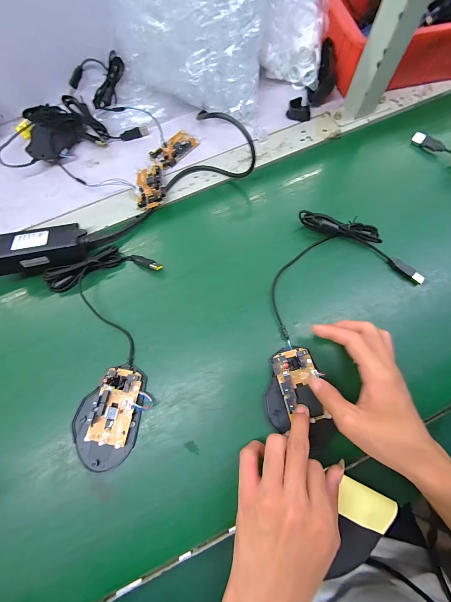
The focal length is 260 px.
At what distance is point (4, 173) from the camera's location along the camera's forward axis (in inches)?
16.53

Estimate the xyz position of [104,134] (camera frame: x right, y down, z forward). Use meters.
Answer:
(-0.199, -0.272, 0.427)

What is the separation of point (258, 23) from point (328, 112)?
0.164m

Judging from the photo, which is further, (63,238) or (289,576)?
(63,238)

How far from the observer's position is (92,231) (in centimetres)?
37.6

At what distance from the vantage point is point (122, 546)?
0.868 feet

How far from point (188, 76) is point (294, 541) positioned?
0.555 metres

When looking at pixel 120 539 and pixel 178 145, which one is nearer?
pixel 120 539

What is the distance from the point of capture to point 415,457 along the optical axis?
8.43 inches

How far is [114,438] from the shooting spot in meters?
0.291

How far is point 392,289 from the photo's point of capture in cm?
33.4

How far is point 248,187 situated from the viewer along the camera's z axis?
1.391ft

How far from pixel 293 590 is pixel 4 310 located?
433 millimetres

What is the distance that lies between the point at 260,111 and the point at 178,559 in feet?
2.013

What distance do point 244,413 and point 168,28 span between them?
503 millimetres

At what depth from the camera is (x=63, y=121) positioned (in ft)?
1.416

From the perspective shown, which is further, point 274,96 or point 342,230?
point 274,96

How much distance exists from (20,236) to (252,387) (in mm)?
356

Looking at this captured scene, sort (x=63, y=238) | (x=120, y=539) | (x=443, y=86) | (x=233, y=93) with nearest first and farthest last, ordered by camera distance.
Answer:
(x=120, y=539) → (x=63, y=238) → (x=233, y=93) → (x=443, y=86)

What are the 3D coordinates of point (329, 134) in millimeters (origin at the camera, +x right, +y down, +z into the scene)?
(168, -270, 422)

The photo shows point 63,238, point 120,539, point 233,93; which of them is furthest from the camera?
point 233,93

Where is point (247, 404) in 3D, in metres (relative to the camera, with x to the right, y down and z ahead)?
(0.027, 0.124, 0.314)

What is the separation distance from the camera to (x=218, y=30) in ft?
1.097
